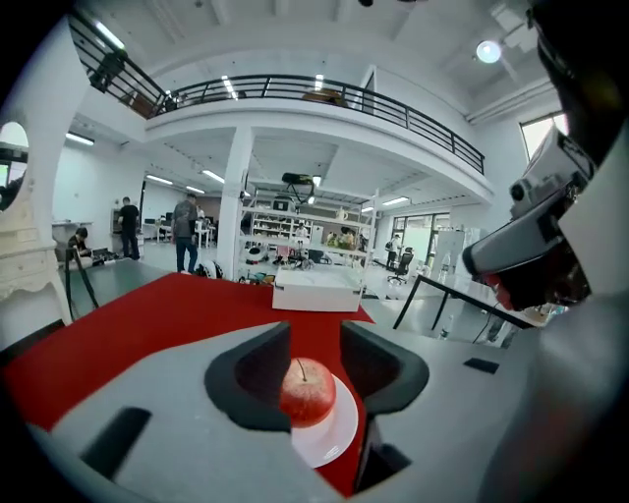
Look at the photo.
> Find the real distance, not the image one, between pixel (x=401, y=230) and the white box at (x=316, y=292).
614 cm
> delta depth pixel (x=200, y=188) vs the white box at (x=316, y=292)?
439 cm
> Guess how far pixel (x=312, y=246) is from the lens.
209 cm
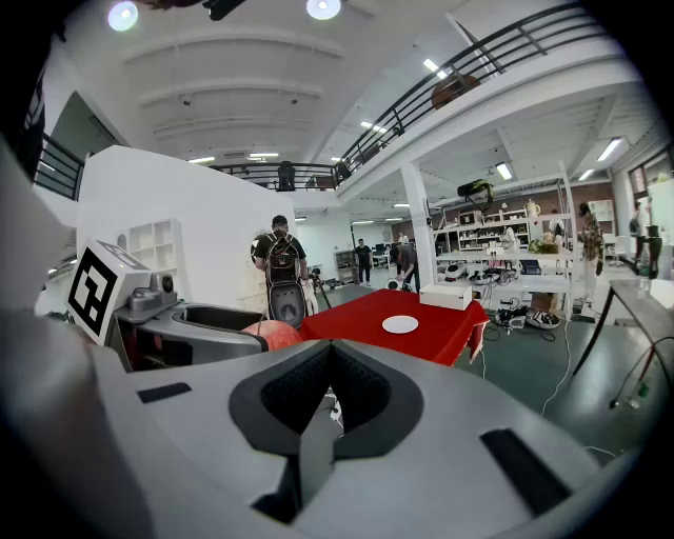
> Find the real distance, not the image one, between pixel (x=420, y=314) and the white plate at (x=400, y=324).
14 cm
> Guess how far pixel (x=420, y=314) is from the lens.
71 cm
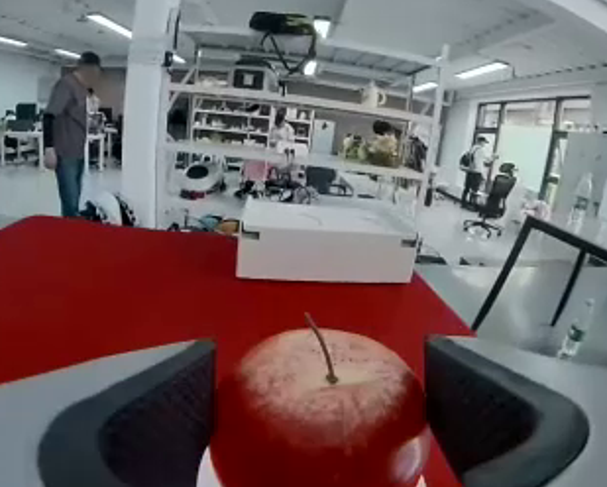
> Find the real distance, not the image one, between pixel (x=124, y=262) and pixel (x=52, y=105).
242 cm
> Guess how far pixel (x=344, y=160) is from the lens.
216 cm
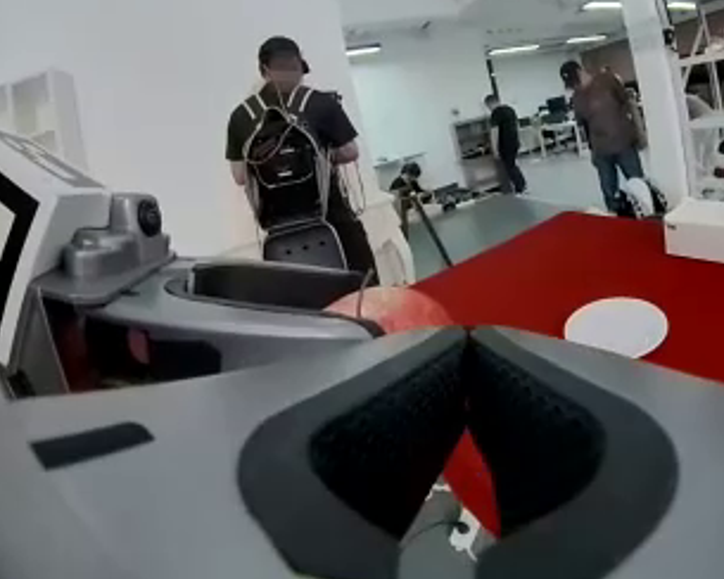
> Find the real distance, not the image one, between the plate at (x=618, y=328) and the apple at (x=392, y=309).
48 cm
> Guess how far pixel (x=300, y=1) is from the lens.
185 cm
